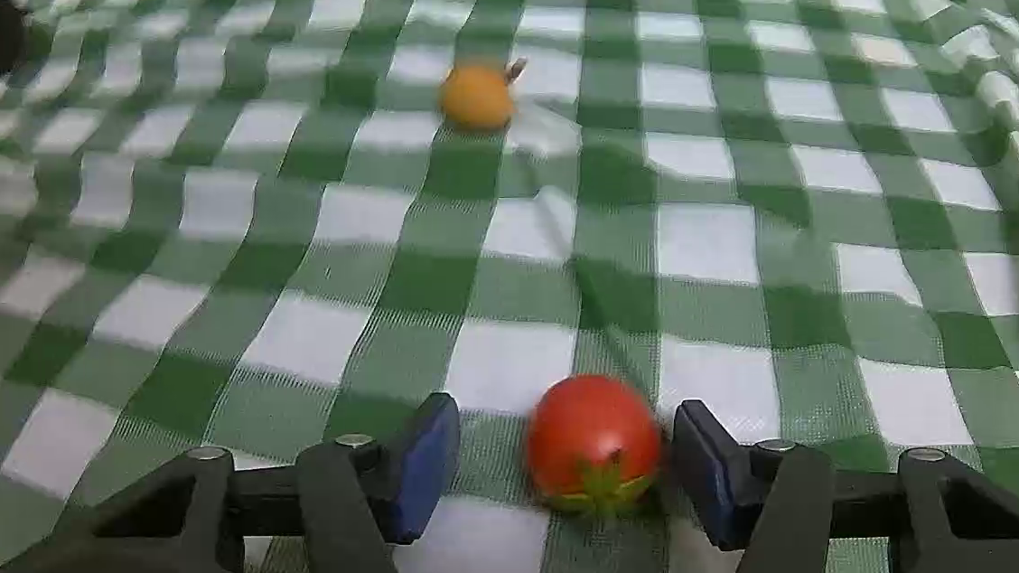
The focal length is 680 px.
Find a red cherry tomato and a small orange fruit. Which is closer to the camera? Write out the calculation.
Red cherry tomato: pixel (595, 446), depth ≈ 13.8 cm
Small orange fruit: pixel (476, 94), depth ≈ 25.5 cm
Compare the depths: 13.8 < 25.5
Closer to the camera: red cherry tomato
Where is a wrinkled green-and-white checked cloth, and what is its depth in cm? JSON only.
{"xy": [847, 101], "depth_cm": 29.8}
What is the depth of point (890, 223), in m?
0.23
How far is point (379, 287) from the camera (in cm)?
19.9
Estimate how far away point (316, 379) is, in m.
0.17
